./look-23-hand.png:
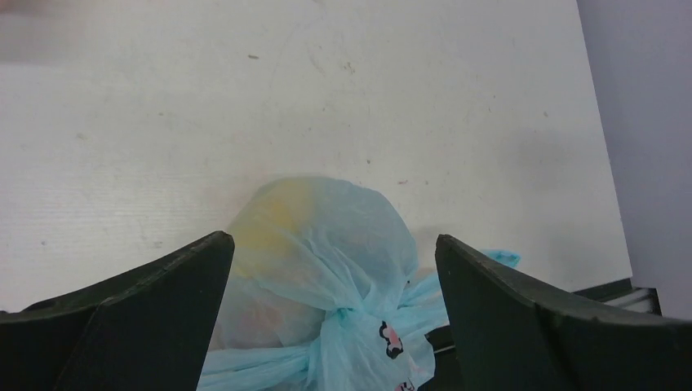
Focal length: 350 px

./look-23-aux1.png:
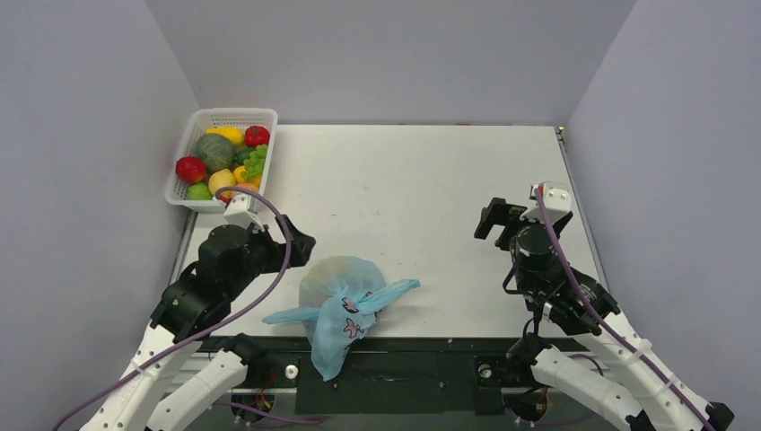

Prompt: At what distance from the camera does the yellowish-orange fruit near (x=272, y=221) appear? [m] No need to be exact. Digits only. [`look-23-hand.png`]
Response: 0.32

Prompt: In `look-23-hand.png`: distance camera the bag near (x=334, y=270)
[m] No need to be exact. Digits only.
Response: 0.30

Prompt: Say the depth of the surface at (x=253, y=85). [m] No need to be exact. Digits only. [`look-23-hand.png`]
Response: 0.40

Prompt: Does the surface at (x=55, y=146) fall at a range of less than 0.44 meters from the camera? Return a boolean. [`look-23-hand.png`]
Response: true

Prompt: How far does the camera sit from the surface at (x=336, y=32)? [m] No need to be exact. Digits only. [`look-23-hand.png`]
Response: 0.46

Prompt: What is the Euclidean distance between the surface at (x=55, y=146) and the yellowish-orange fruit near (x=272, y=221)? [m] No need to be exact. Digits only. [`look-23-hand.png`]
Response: 0.21

